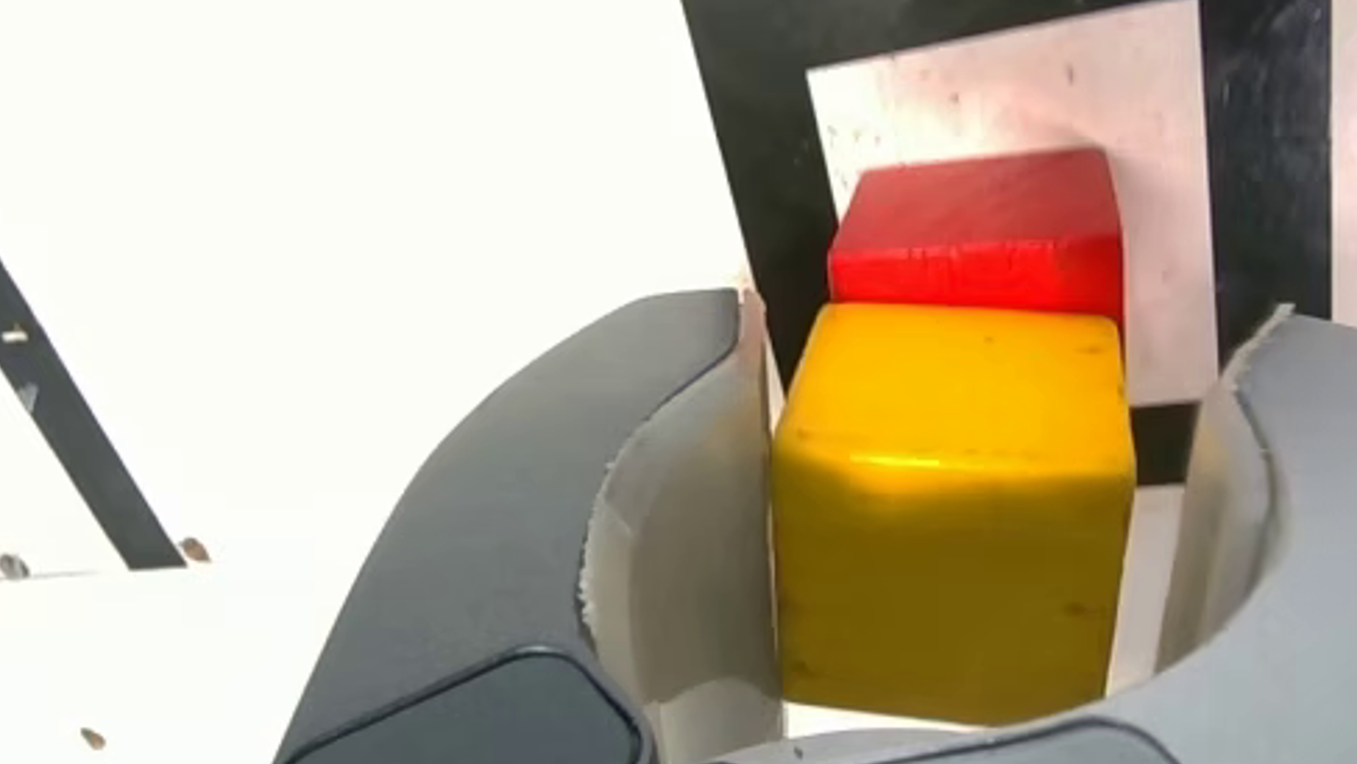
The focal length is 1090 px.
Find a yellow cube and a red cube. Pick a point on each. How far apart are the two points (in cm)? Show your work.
Yellow cube: at (957, 444), depth ≈ 11.6 cm
Red cube: at (1018, 235), depth ≈ 14.4 cm
Gap in the image plane ≈ 3.0 cm
Depth gap = 14.4 − 11.6 = 2.8 cm
Distance = √(gap in the image plane² + depth gap²) = √(3.0² + 2.8²) = 4.1 cm
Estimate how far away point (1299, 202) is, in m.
0.174
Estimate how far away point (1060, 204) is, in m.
0.153
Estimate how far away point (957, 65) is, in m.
0.175
